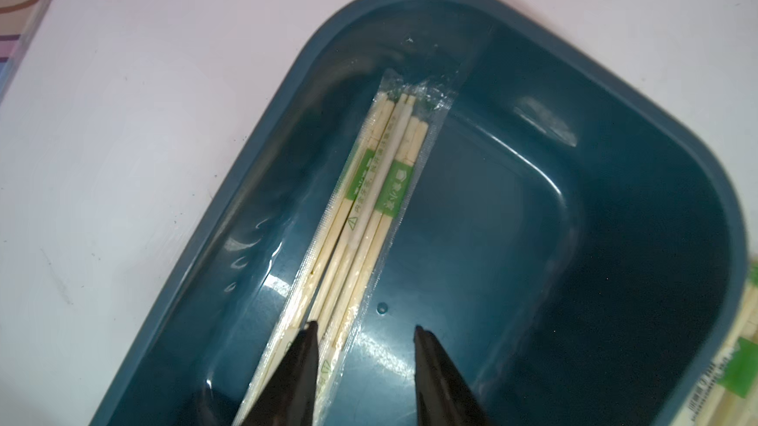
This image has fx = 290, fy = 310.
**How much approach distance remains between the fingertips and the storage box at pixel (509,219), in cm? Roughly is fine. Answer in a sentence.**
The approach-axis offset between the TCP and the storage box at pixel (509,219) is 7 centimetres.

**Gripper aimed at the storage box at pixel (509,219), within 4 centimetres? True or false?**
false

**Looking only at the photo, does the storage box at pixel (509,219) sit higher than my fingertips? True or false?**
True.

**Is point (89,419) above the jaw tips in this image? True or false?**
False.

